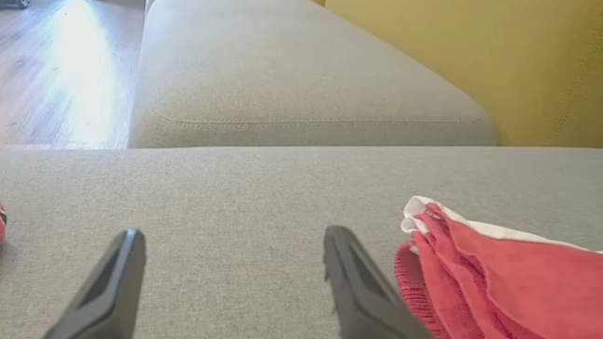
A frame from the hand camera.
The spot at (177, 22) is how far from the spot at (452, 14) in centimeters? 57.4
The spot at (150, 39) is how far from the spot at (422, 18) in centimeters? 59.5
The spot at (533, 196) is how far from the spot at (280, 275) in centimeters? 25.4
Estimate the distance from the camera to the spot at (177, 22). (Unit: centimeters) 102.7
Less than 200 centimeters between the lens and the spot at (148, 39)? Yes.
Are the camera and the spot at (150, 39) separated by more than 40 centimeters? Yes.
